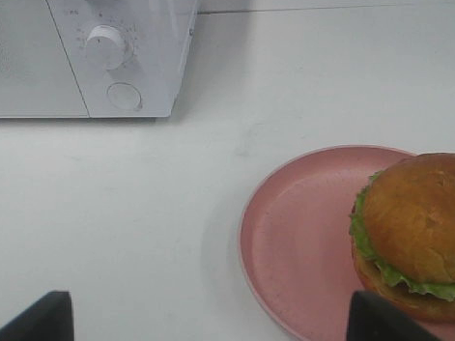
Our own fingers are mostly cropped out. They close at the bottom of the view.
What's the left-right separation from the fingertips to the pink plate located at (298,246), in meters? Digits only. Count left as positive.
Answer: -0.08
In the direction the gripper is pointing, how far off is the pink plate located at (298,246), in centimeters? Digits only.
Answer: 27
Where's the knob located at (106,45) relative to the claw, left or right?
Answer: left
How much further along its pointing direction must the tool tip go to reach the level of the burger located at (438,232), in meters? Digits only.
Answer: 0.18
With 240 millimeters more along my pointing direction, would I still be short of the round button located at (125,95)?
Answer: yep
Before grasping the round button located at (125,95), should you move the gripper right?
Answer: nope
